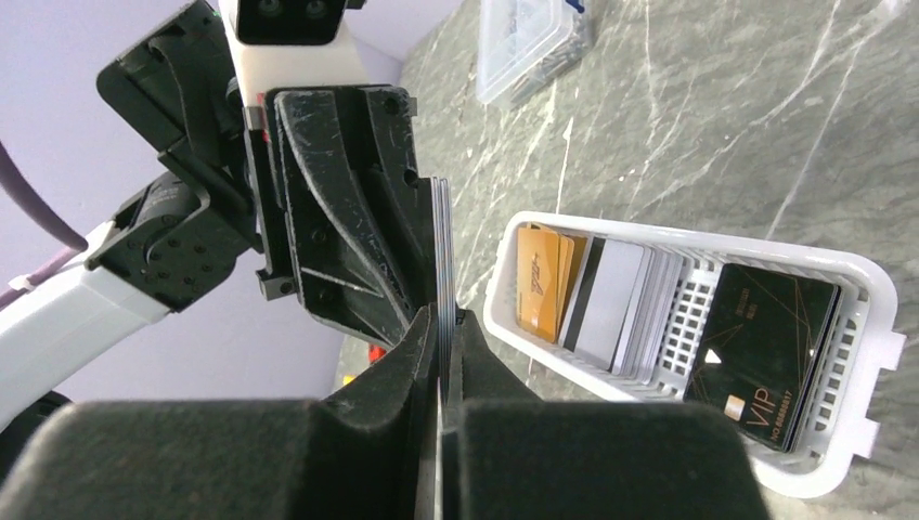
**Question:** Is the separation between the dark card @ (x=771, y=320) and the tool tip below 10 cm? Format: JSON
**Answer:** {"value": false}

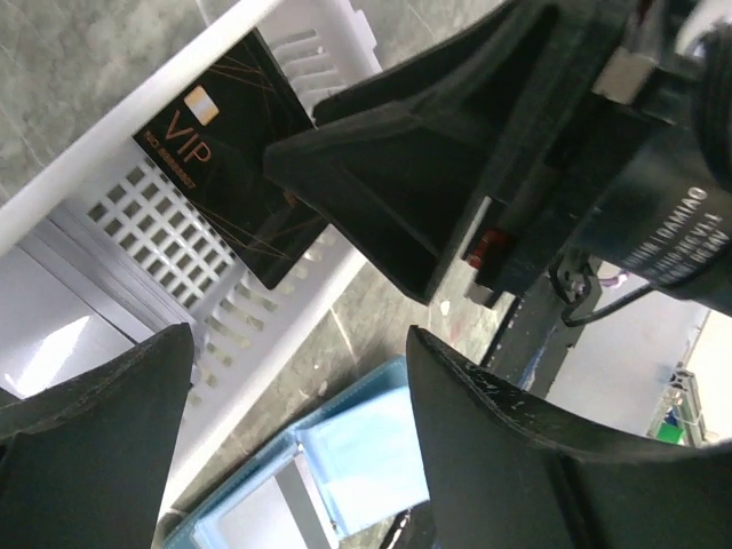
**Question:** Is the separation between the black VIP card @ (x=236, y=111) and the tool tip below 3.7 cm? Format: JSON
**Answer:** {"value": false}

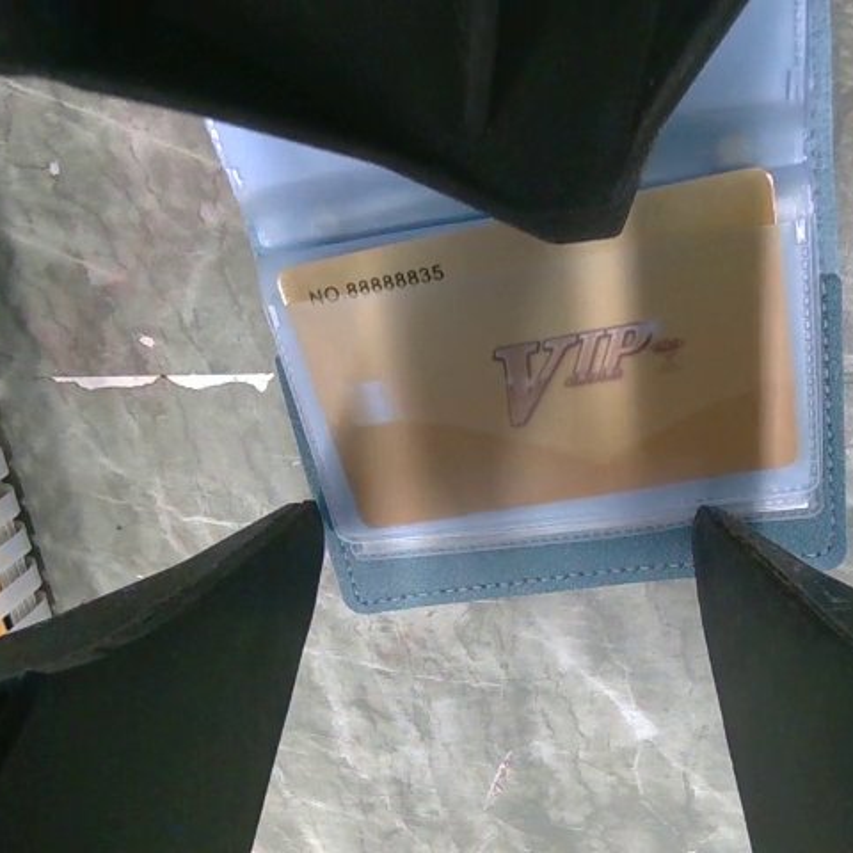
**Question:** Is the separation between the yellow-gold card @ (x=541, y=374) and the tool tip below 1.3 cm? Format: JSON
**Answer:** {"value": false}

